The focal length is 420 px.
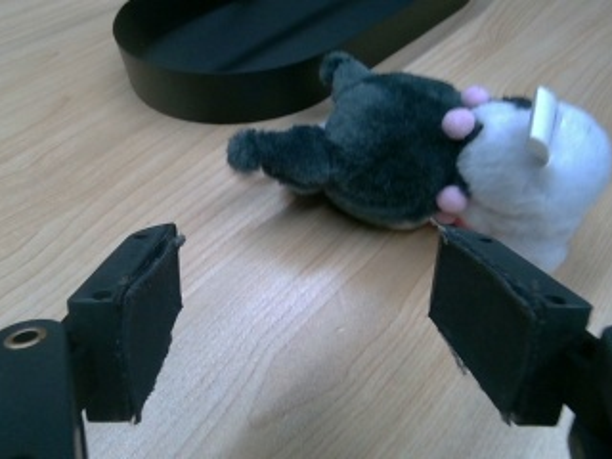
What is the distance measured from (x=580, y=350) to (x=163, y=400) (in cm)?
11.6

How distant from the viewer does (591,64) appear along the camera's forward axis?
0.262m

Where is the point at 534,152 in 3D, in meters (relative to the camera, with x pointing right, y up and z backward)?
(0.067, 0.023, -0.128)

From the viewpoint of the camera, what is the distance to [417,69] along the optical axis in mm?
261

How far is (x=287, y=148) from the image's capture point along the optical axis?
157 millimetres

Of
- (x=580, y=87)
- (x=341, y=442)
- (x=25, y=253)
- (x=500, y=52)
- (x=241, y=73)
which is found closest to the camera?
(x=341, y=442)

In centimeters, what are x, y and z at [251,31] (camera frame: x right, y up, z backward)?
(-3.9, 13.9, -28.9)

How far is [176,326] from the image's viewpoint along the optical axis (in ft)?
0.490

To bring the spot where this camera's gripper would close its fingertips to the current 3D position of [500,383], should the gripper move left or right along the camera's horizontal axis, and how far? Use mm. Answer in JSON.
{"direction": "right", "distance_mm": 36}

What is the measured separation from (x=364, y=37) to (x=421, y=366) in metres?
0.183

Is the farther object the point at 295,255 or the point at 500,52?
the point at 500,52

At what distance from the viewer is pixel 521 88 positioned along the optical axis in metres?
0.246

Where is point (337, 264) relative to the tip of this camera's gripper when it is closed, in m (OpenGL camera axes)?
(0.013, -0.007, -0.054)

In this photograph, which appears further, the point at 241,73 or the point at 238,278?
the point at 241,73

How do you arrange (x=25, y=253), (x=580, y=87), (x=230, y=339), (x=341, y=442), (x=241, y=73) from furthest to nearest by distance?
(x=580, y=87) > (x=241, y=73) > (x=25, y=253) > (x=230, y=339) > (x=341, y=442)

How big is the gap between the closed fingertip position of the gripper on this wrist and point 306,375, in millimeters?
48

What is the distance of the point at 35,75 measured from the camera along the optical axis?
266mm

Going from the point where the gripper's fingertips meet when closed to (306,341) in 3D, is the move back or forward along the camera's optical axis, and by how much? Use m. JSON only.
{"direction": "forward", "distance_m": 0.033}

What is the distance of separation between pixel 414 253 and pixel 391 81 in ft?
0.223

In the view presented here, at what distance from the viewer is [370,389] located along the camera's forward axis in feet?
0.448

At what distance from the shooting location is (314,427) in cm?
12.8

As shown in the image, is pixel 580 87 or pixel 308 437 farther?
pixel 580 87

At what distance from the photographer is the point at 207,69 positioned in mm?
258

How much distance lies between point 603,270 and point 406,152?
0.090 meters

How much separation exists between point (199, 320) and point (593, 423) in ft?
0.389

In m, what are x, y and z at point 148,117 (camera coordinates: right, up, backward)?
(-0.092, 0.065, -0.233)
